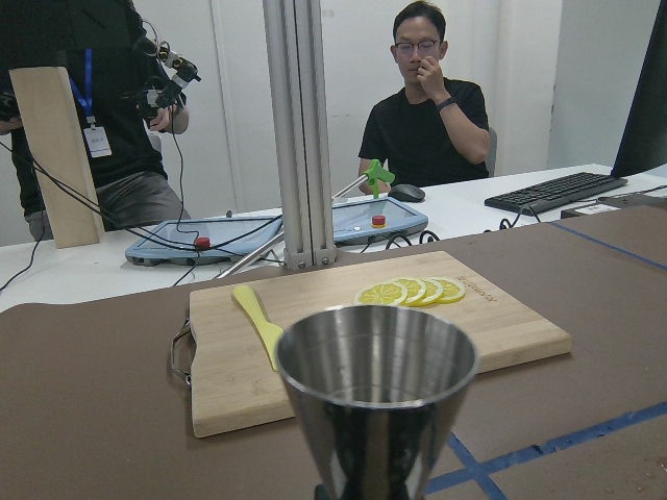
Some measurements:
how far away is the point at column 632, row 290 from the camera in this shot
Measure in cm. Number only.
54.7
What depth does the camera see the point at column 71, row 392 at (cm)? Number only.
42.4
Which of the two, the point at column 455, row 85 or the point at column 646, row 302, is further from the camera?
point at column 455, row 85
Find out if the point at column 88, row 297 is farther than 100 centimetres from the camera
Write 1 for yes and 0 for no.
0
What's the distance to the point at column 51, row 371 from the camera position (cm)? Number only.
45.8
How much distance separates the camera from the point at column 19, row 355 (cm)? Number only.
48.7
